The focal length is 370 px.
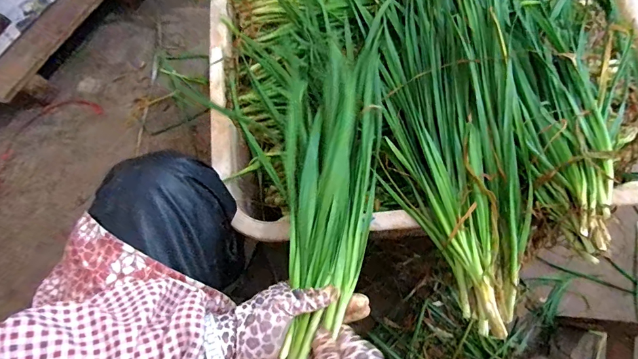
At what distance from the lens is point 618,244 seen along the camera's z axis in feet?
2.54

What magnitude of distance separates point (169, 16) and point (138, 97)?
0.26 m

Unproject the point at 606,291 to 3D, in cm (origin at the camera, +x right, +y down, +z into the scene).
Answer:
(61.7, 24.1, 75.3)

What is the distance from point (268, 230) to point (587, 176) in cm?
39.4

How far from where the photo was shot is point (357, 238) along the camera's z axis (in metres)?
0.43

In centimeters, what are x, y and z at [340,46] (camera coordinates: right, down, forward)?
(3.5, -20.4, 58.0)

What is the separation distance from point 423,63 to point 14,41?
907 mm

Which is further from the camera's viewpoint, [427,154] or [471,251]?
[427,154]

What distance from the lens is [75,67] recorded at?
3.197 feet

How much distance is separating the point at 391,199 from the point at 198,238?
0.828 ft

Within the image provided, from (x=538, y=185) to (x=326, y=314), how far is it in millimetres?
312

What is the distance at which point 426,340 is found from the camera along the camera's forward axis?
2.420 feet

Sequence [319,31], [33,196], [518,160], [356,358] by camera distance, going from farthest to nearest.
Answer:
[33,196] → [319,31] → [518,160] → [356,358]

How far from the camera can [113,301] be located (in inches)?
13.96

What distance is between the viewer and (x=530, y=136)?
0.47 meters

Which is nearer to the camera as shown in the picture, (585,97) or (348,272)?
(348,272)

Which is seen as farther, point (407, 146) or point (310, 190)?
point (407, 146)

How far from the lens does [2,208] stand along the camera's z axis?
880 mm

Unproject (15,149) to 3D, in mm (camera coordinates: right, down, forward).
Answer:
(-699, -68, 917)

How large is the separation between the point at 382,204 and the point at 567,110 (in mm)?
266

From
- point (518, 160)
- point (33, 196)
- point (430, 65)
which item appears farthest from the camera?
point (33, 196)

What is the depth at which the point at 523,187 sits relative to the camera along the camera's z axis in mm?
474

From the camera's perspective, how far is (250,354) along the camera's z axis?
0.37 meters
